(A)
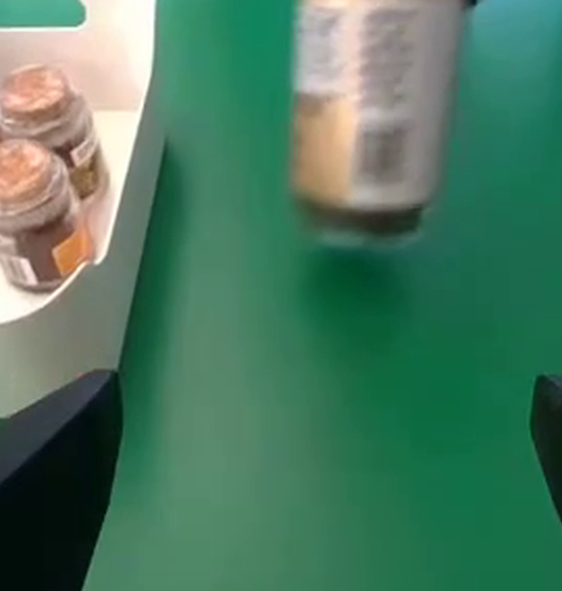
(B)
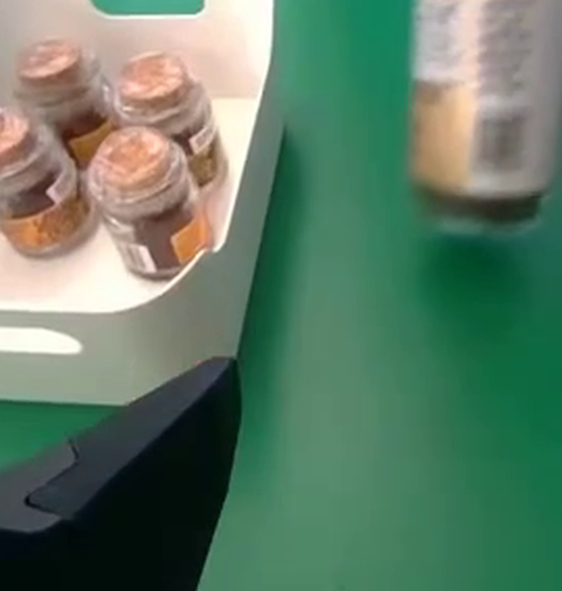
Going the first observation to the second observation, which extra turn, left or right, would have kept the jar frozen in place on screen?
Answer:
Right
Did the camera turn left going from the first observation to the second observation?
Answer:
Yes
